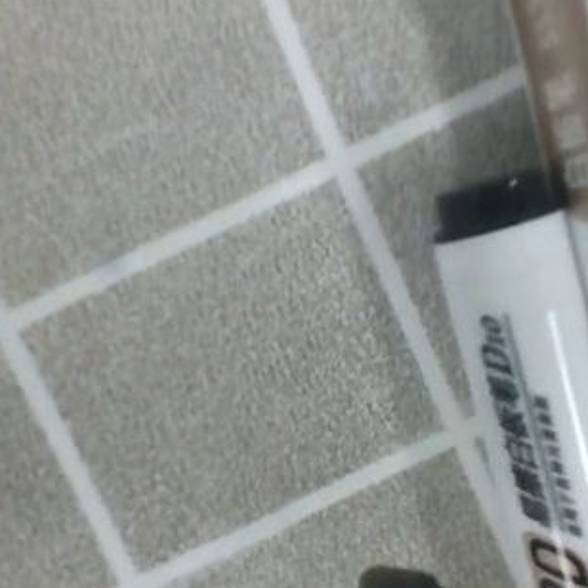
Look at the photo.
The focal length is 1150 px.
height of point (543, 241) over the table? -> around 0.016 metres
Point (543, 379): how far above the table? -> around 0.016 metres
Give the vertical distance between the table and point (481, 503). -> around 0.000 metres
